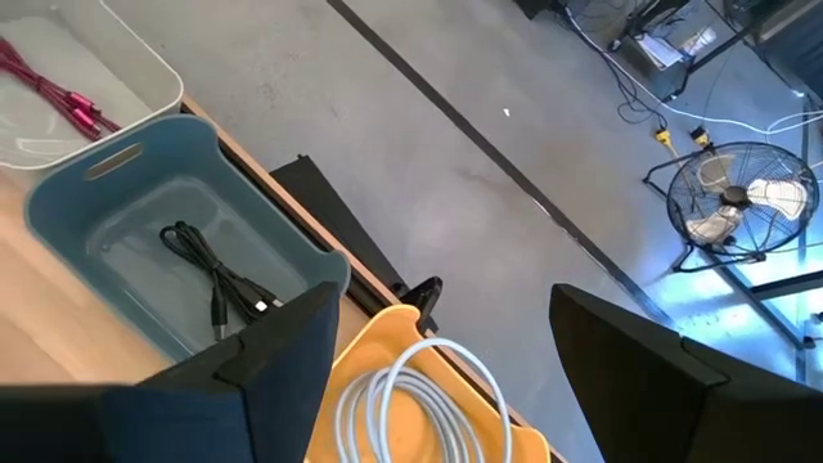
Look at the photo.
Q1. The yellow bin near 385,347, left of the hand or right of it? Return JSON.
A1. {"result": "left"}

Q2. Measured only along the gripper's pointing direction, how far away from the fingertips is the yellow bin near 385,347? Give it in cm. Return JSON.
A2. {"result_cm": 24}

